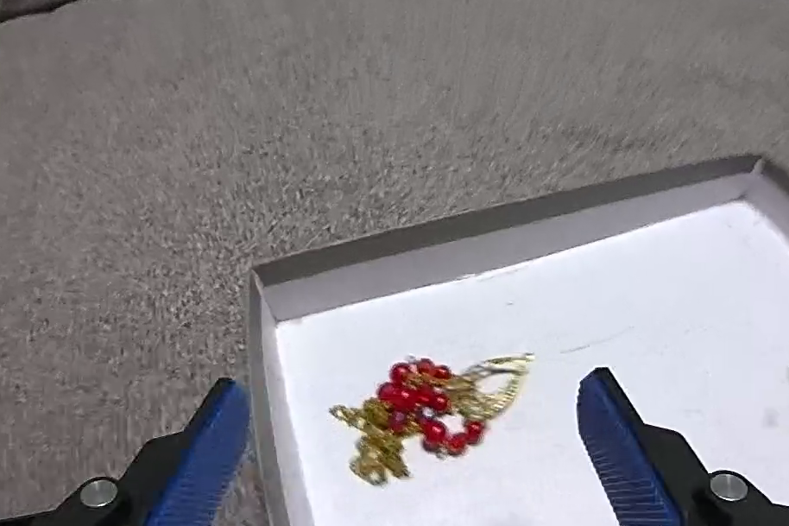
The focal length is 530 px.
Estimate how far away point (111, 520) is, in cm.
6.5
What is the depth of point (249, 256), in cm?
25.4
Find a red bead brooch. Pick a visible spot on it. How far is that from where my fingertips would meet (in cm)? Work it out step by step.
Where the fingertips would meet: pixel (415, 386), depth ≈ 13.1 cm
Red bead brooch: pixel (422, 394), depth ≈ 19.5 cm
Ahead = object depth − fingertip depth = 19.5 − 13.1 = 6.4 cm
Right of the fingertips ≈ 0.3 cm
Down from the fingertips ≈ 2.0 cm
Total distance = √(ahead² + right² + down²) = √(6.4² + 0.3² + 2.0²) = 6.7 cm
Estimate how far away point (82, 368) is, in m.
0.203
